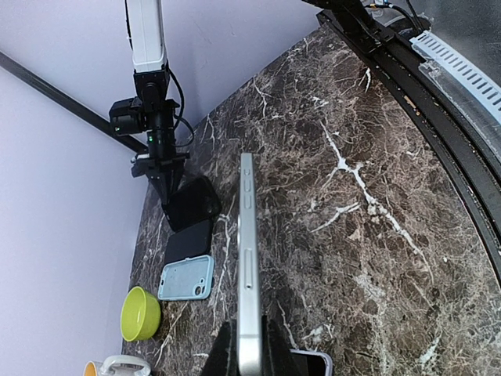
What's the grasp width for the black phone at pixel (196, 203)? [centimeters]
8.1 centimeters.
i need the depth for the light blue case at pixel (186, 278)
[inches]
18.0 inches.
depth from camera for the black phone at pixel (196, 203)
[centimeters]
52.8 centimeters.
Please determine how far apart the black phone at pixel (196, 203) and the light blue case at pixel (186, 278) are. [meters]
0.150 meters.
